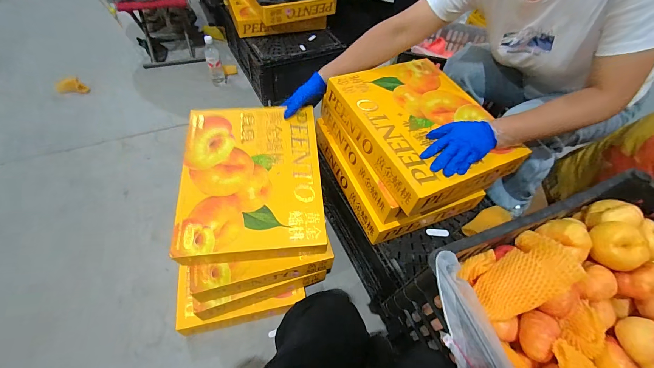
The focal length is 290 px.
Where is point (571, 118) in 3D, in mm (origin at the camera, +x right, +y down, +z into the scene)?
(518, -140, 624)

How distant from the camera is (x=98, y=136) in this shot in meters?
1.254

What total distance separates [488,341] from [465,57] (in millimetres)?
757

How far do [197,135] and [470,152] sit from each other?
0.650 metres

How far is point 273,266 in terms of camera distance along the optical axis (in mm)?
684

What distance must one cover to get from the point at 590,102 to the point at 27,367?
1.461m

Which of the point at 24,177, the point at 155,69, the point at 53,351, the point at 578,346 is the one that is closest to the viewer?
the point at 578,346

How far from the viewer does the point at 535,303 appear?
0.427 metres

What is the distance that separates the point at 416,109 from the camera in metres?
0.725

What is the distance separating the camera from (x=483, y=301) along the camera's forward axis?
45.9cm

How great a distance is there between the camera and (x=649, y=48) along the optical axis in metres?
0.517

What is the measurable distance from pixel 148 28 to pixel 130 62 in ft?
0.660

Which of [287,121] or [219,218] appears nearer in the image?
[219,218]

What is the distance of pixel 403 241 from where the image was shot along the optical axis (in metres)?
0.766

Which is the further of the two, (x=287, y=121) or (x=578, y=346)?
(x=287, y=121)

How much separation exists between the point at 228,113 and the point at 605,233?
2.777ft

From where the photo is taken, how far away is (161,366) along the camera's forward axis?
755 millimetres

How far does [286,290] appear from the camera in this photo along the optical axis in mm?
785

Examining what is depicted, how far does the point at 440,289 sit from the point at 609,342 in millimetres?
299

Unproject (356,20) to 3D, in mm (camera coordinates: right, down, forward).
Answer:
(132, -725, 1303)

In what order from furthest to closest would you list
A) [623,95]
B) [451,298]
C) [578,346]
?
[623,95]
[578,346]
[451,298]

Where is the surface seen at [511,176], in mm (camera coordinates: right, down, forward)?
(557, -23, 887)
